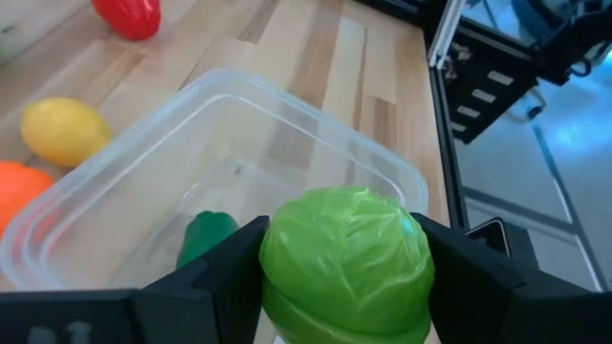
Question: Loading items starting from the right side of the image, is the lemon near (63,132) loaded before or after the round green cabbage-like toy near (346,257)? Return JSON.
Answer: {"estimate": "after"}

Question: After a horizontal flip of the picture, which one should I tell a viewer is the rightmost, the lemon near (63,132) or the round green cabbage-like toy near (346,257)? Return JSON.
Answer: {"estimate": "the lemon"}

